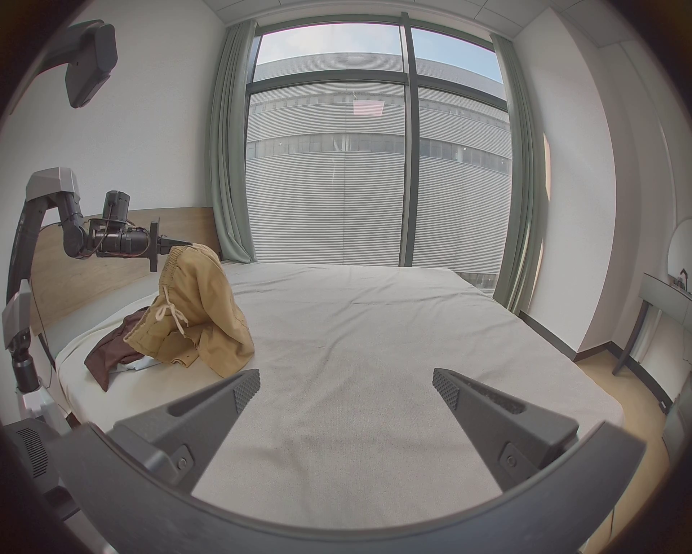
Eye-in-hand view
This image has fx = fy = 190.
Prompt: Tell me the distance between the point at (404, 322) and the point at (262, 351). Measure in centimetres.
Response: 49.5

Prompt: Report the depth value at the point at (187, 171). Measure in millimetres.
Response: 1032

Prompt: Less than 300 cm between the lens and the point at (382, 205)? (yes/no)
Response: yes

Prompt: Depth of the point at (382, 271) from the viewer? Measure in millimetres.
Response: 1331

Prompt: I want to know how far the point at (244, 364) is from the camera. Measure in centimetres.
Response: 38.7

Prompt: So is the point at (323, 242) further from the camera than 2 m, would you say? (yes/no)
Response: no

